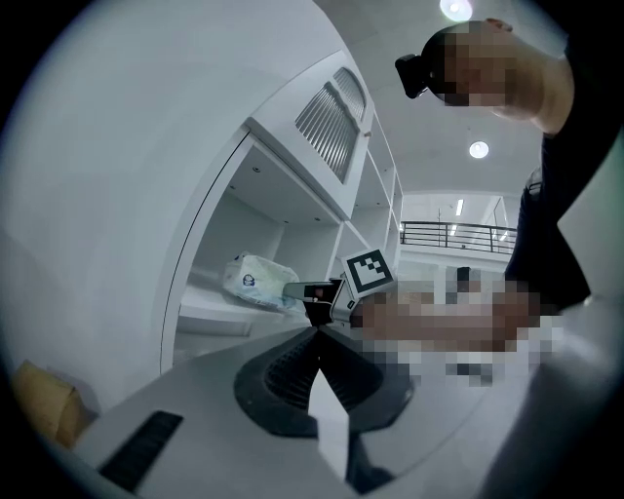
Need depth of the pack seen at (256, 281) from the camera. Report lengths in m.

0.243 m

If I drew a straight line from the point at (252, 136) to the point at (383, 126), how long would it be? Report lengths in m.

5.111 m

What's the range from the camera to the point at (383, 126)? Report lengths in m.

3.262 m

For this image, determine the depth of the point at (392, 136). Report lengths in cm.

345.0 cm

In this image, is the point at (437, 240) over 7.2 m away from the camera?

No

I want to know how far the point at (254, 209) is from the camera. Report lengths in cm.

41.6 cm

